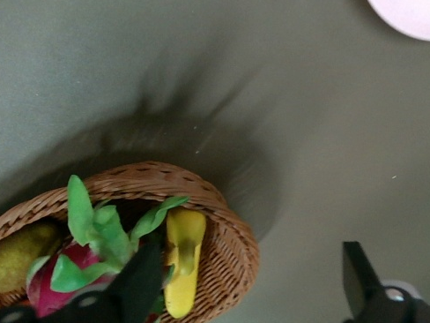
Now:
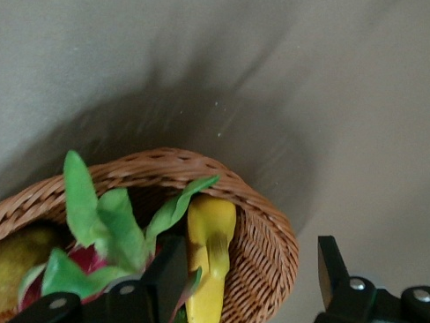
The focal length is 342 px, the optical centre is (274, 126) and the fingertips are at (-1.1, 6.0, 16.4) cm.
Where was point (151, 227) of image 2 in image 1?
[134, 231]
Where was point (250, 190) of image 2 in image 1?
[218, 203]
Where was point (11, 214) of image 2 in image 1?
[24, 216]
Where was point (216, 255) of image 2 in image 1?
[184, 257]
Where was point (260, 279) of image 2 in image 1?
[228, 272]
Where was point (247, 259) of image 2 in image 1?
[218, 255]
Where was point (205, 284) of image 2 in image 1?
[180, 275]
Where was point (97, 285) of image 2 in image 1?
[90, 278]
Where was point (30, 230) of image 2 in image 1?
[36, 226]
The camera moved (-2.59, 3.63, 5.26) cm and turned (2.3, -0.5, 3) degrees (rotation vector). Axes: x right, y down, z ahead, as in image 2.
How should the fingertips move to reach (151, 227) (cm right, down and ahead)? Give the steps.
In image 1: (134, 231)
Lens distortion: small
With the camera's turn undone = (134, 231) rotated by (-2.3, 0.5, -3) degrees = (142, 253)
Disparity in y = 253 - 227 = 26 px
Pixels from centre = 253 - 126 = 127 px
Depth = (focal length × move down - pixels from centre × move ahead) / disparity = (342 × 3.63 - 127 × 5.26) / 26 = (1241.46 - 668.02) / 26 = 573.44 / 26 = 22.1 cm
Right of the camera = (x - centre x) × depth / focal length = (151 - 274) × 22.1 / 342 = -7.9 cm
Down from the camera = (y - centre y) × depth / focal length = (227 - 126) × 22.1 / 342 = 6.5 cm
Offset = (right, down, depth) - fingertips = (-7.9, 6.5, 22.1) - (-1.1, 6.0, 16.4) = (-6.8, 0.5, 5.7) cm
Between the fingers? no
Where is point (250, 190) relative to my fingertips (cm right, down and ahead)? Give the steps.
In image 1: (218, 203)
Lens distortion: small
With the camera's turn undone = (218, 203) rotated by (-2.3, 0.5, -3) degrees = (225, 220)
Disparity in y = 220 - 190 = 30 px
Pixels from centre = 220 - 126 = 94 px
Depth = (focal length × move down - pixels from centre × move ahead) / disparity = (342 × 3.63 - 94 × 5.26) / 30 = (1241.46 - 494.44) / 30 = 747.02 / 30 = 24.9 cm
Right of the camera = (x - centre x) × depth / focal length = (250 - 274) × 24.9 / 342 = -1.7 cm
Down from the camera = (y - centre y) × depth / focal length = (190 - 126) × 24.9 / 342 = 4.7 cm
Offset = (right, down, depth) - fingertips = (-1.7, 4.7, 24.9) - (-1.1, 6.0, 16.4) = (-0.6, -1.3, 8.5) cm
Between the fingers? no
